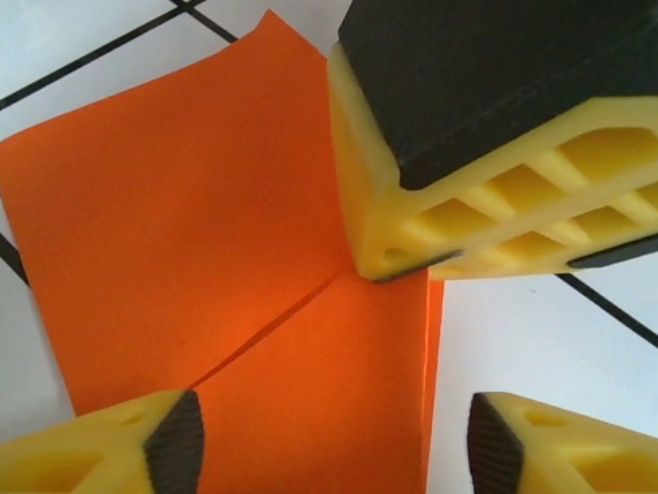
Measured from the camera, pixel [136, 456] is 70 millimetres away.
Pixel [24, 377] and pixel [45, 413] are 10 millimetres apart.
Pixel [176, 20] lies at roughly 187 millimetres from the camera.
The distance between the lens and pixel [481, 100] is 57 millimetres.
The image puts pixel [447, 15] at a depth of 65 millimetres.
Pixel [481, 100] and pixel [136, 456] are 61 millimetres apart.
